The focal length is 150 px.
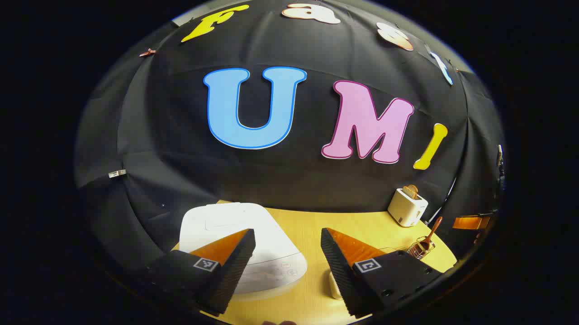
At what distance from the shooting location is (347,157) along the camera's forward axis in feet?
1.63

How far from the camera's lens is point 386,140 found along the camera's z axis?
17.92 inches

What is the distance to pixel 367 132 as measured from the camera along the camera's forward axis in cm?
44.3

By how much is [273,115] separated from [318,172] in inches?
11.09

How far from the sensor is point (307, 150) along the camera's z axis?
48.7 centimetres

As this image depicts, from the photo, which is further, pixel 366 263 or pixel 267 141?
pixel 267 141

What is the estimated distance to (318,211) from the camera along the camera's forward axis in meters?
0.65

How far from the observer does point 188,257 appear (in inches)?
2.36

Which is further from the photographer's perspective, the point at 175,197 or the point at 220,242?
the point at 175,197

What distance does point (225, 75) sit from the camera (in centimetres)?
34.5

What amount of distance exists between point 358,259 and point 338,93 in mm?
470

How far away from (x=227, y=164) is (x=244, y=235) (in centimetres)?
43.9

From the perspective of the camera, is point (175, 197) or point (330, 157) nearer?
point (330, 157)

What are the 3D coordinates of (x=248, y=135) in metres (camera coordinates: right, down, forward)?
(-0.135, -0.113, 0.448)

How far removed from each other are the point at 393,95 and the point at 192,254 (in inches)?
25.96

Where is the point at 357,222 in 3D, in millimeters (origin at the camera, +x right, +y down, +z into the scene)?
(331, 317, 605)

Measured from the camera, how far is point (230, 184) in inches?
22.12
